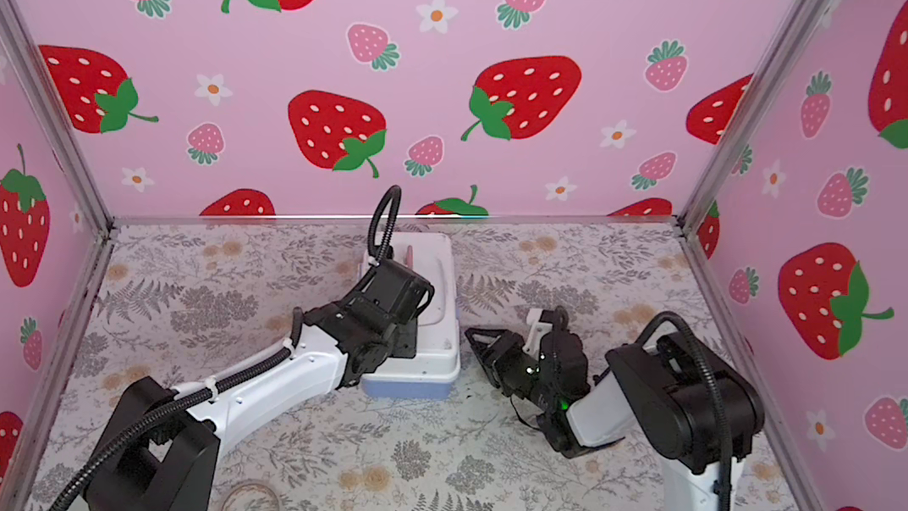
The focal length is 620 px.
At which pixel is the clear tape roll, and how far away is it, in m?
(248, 510), 0.882 m
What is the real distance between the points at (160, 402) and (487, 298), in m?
0.725
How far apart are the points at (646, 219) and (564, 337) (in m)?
0.569
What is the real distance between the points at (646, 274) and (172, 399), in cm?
95.6
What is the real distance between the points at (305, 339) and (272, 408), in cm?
7.8
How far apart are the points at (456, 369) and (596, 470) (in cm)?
25.2
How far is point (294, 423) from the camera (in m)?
0.965
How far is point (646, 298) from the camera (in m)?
1.122
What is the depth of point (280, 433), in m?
0.954
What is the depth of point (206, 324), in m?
1.087
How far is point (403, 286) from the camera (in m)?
0.687
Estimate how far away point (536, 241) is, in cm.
121.3
